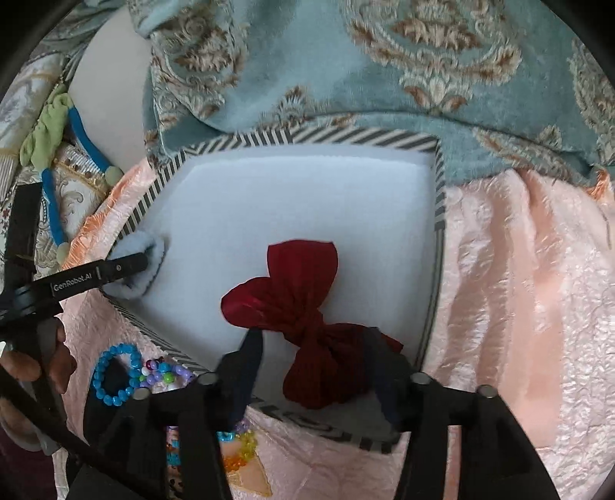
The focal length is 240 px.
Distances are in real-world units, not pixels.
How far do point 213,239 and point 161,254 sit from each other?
0.068 metres

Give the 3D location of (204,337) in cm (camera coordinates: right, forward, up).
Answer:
(-8.1, 16.6, -5.0)

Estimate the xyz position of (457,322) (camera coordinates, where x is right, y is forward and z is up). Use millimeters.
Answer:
(93, 126, -31)

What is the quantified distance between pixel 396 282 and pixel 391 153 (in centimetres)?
12.7

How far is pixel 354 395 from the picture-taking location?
119mm

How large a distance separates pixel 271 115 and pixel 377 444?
13.31 inches

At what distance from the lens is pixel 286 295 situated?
13.7cm

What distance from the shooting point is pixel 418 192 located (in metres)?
0.176

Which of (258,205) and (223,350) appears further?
(258,205)

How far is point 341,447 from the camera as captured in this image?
109mm

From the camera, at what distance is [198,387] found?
0.069m

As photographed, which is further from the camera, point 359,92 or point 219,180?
point 219,180

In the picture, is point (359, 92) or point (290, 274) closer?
point (290, 274)

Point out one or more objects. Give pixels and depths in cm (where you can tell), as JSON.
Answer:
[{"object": "red bow", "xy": [296, 292], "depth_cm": 13.8}, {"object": "blue headband", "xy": [52, 200]}]

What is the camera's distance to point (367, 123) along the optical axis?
0.214m

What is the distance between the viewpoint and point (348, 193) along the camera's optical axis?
19.5 cm

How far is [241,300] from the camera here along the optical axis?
13.2 centimetres

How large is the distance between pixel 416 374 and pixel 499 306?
0.252 feet
